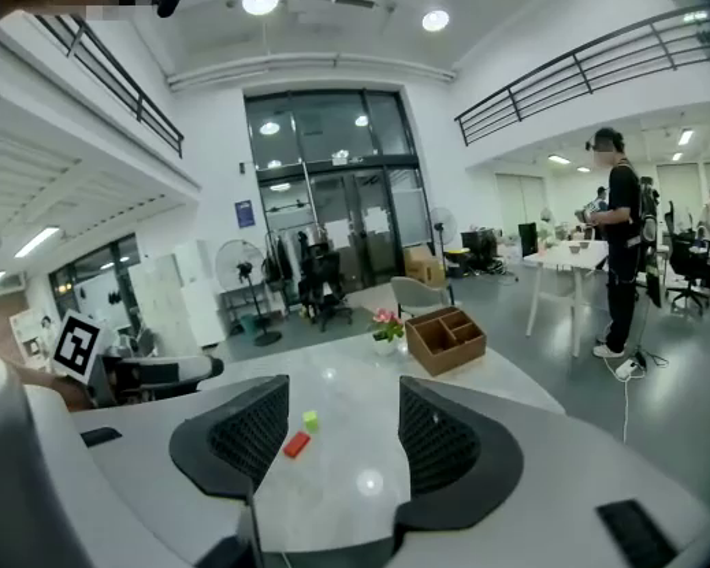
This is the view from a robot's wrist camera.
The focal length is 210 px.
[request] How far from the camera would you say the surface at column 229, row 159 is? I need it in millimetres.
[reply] Looks like 2915 mm.
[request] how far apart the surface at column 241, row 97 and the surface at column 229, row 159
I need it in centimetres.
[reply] approx 133.7 cm
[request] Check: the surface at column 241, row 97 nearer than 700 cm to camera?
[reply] Yes.
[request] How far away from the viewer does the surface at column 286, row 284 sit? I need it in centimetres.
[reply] 386.4 cm or so.
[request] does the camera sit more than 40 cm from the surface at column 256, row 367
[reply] Yes.
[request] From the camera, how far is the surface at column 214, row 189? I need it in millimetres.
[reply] 2917 mm.
